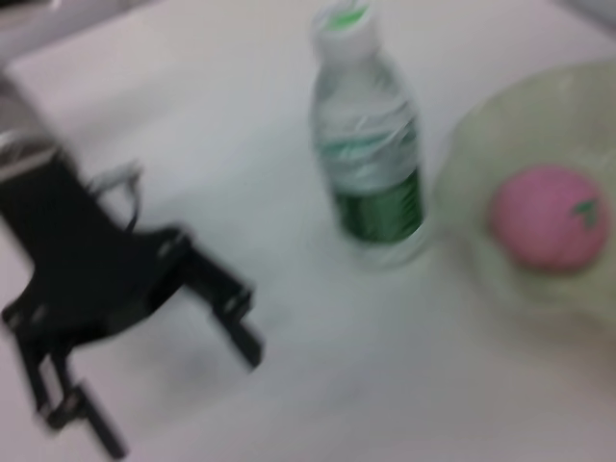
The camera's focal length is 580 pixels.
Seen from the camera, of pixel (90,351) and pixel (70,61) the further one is pixel (70,61).
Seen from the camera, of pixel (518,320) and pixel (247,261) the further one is pixel (247,261).
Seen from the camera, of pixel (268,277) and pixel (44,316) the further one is pixel (268,277).
